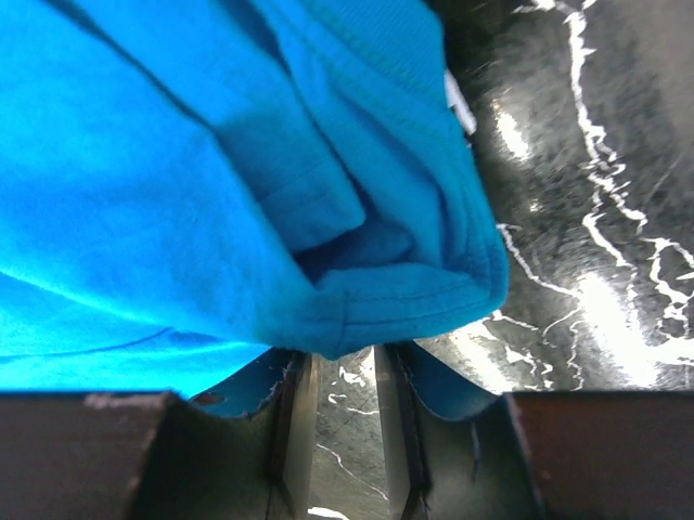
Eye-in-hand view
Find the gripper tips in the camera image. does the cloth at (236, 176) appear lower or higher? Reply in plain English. In the camera image, the cloth at (236, 176) appears higher than the gripper tips.
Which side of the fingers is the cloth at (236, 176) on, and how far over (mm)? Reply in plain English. The horizontal offset in the image from the tool tip to the cloth at (236, 176) is 30 mm left.
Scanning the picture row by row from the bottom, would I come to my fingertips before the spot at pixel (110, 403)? No.
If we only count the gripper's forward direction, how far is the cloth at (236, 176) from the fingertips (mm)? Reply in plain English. In the pointing direction, the distance still to close between the jaws and the cloth at (236, 176) is 13 mm.
